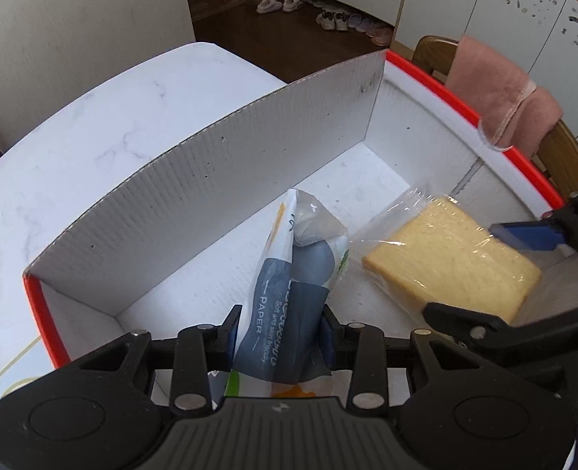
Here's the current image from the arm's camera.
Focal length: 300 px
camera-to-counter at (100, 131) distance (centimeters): 29.6
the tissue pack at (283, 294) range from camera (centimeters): 10.6
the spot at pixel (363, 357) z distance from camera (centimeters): 8.1
